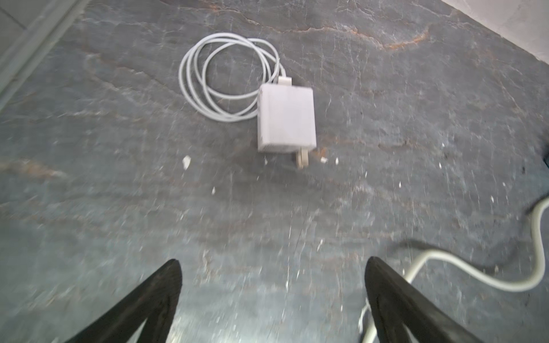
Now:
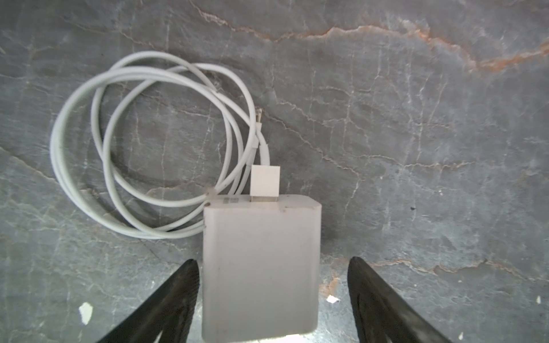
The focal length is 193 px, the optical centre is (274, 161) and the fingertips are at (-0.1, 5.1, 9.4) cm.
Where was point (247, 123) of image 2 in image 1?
[274, 61]
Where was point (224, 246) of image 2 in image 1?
[271, 100]
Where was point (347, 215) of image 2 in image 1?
[327, 115]
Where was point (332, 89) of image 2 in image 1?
[312, 54]
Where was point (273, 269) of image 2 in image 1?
[294, 113]
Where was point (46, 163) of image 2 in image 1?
[169, 83]
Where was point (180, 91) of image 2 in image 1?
[237, 52]
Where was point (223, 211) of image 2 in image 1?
[269, 85]
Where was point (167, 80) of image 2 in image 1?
[235, 43]
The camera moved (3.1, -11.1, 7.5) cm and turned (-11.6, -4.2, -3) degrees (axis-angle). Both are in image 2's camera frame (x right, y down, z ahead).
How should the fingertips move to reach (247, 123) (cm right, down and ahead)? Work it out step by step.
Match in image 1: (274, 61)
Lens distortion: small, but non-square pixels can throw off triangulation
Estimated depth ~ 9.8 cm
Right of the camera = (x - centre x) * depth / focal length = (247 - 274) * 9.8 / 193 = -1.4 cm
Down from the camera = (y - centre y) * depth / focal length = (123 - 161) * 9.8 / 193 = -1.9 cm
Offset = (right, down, depth) - fingertips = (-1.4, -1.9, 9.8) - (-0.1, 5.1, 9.4) = (-1.3, -7.0, 0.4) cm
Between the fingers? no
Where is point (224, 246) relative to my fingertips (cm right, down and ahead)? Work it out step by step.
Match in image 1: (271, 100)
Lens distortion: small
Corrected for the turn = (271, 100) rotated by (11.6, 4.2, 3) degrees = (290, 54)
Shift in y = 54 - 246 = -192 px
Pixels from centre = 54 - 161 = -107 px
Depth = (focal length * move down - pixels from centre * move ahead) / shift = (193 * (-11.1) - (-107) * 7.5) / (-192) = (-2142.3 - (-802.5)) / (-192) = -1339.8 / (-192) = 7.0 cm
Right of the camera ~ -1.8 cm
Down from the camera ~ 2.9 cm
Offset = (right, down, depth) - fingertips = (-1.8, 2.9, 7.0) - (-0.1, 5.1, 9.4) = (-1.7, -2.2, -2.4) cm
Between the fingers? no
